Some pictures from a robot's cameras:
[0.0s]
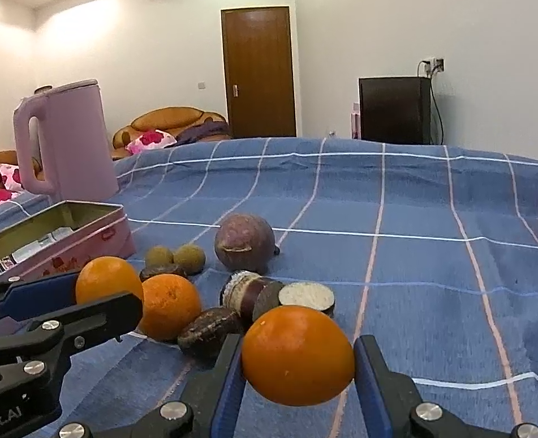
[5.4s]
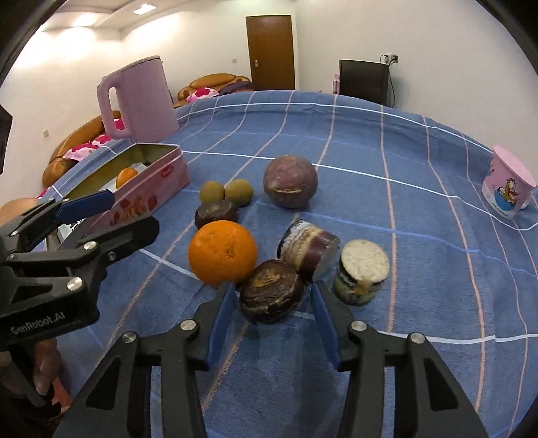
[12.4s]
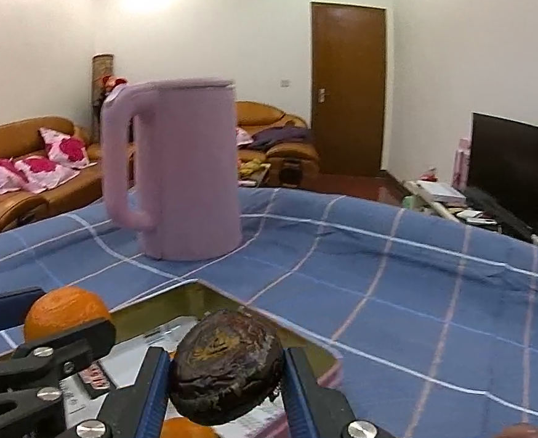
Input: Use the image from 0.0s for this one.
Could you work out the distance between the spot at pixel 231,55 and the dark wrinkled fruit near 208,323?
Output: about 4.540 metres
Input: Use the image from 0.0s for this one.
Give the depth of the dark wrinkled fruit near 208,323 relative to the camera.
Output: about 0.178 metres
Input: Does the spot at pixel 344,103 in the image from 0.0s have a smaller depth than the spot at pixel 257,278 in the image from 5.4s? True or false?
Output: false
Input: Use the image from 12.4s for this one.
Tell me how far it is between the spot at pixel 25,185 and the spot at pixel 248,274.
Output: about 2.202 metres
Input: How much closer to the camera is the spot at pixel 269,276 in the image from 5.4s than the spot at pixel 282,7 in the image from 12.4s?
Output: 3.790 metres
